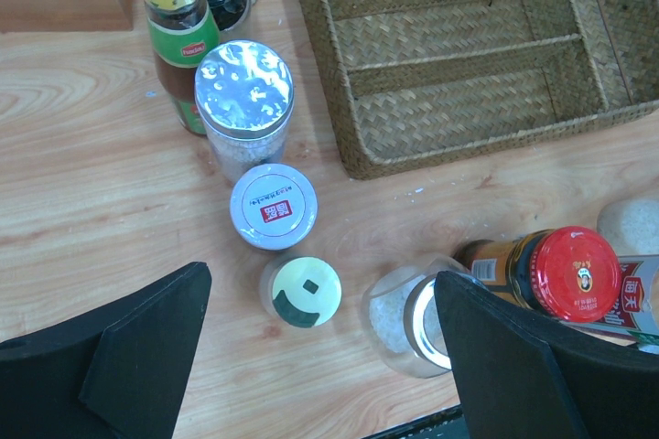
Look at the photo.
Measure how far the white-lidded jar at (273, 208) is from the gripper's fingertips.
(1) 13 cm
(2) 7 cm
1
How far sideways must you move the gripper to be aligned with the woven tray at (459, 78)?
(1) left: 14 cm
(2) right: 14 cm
2
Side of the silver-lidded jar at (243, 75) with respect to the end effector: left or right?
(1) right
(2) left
2
